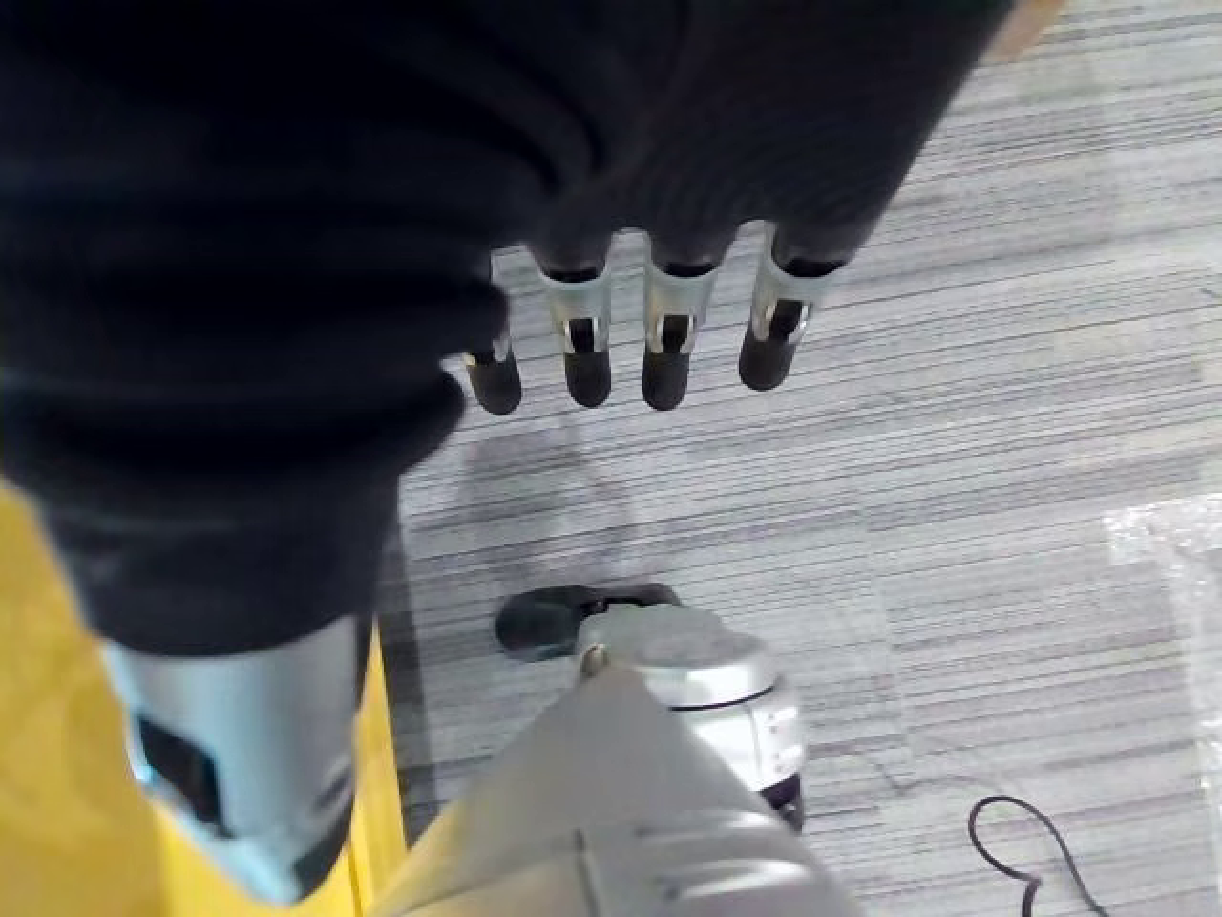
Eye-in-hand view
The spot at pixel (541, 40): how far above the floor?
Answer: ~0.585 m
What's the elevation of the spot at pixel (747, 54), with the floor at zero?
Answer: ~0.574 m
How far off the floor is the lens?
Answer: ~0.629 m
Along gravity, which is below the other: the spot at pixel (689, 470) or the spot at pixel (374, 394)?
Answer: the spot at pixel (689, 470)
